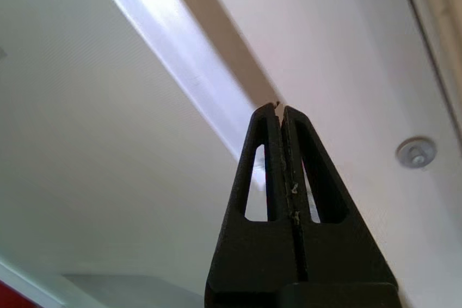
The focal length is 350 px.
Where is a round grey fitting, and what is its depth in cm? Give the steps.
Pixel: (416, 152)
Edges: (395, 152), (437, 152)
Size in pixels = 437 − 395 = 42 px
Real size ≈ 5.7 cm
Distance from the camera = focal length × real size / size in pixels = 350 × 5.7 / 42 = 47.5 cm
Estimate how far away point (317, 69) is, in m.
0.45
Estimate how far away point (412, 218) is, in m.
0.58
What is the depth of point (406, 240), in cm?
61.4
